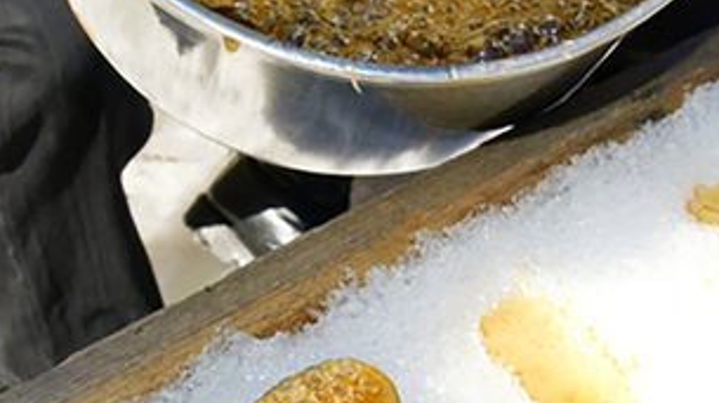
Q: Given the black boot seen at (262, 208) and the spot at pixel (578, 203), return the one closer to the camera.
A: That would be the spot at pixel (578, 203).
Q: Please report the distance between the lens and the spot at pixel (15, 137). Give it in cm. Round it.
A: That's 114 centimetres.
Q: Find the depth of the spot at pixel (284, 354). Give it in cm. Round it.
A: 84 centimetres or so.
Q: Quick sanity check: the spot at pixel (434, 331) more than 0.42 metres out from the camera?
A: yep
